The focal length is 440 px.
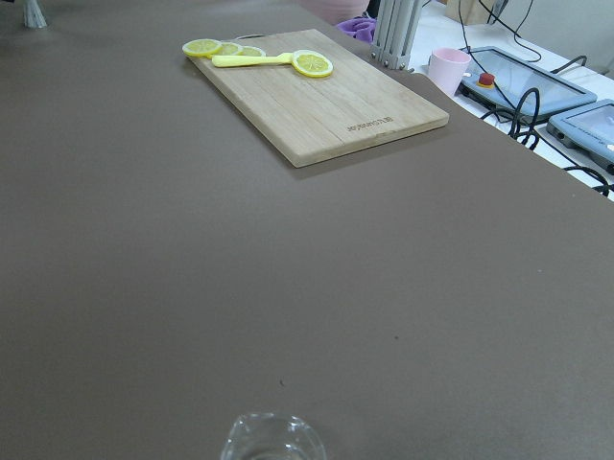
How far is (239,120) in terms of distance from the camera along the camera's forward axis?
556 mm

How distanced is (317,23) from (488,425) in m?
0.773

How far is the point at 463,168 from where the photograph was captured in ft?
1.720

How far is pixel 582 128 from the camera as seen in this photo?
31.21 inches

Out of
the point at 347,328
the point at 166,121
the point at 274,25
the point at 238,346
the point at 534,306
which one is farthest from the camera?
the point at 274,25

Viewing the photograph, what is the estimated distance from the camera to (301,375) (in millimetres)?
308

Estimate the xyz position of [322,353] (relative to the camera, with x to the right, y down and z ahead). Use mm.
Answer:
(11, 91, 322)

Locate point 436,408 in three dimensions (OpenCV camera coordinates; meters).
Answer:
(0.086, 0.122, 0.299)

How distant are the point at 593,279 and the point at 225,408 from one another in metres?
0.345

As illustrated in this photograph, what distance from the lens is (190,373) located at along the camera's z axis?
301 mm

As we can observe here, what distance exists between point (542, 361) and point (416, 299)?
0.102 m

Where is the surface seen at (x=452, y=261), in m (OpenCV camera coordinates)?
(0.132, 0.030, 0.407)

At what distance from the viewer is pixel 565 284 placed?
0.399 meters

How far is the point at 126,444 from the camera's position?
0.863ft

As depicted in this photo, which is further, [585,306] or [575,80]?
[575,80]

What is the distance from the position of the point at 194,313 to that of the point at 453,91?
0.749 metres

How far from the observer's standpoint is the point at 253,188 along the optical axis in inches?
18.00

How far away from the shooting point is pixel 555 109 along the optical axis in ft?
2.761

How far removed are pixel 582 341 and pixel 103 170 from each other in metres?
0.467

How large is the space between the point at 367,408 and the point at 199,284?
6.34 inches

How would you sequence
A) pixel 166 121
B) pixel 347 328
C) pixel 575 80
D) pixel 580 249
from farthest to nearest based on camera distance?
pixel 575 80, pixel 166 121, pixel 580 249, pixel 347 328

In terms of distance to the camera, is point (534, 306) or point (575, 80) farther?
point (575, 80)

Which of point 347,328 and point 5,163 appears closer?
point 347,328
